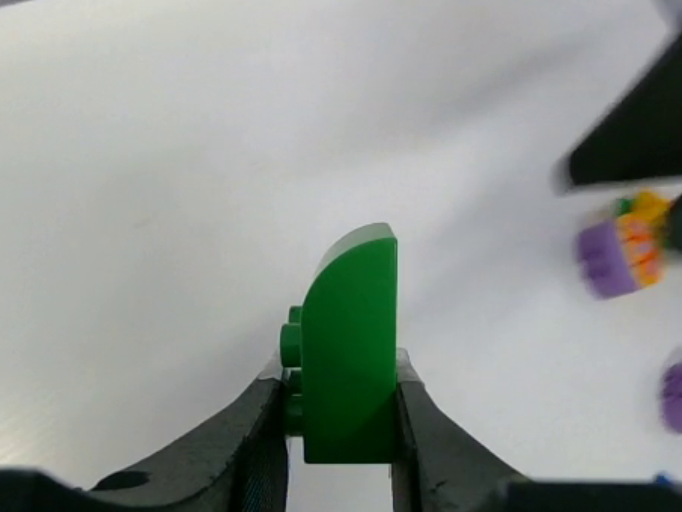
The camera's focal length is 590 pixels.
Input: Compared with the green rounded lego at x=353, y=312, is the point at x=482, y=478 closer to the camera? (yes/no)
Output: yes
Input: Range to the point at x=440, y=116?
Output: 18.3 in
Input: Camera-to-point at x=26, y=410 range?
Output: 11.8 in
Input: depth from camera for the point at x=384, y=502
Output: 14.2 in
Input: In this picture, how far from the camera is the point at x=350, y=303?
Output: 4.8 in
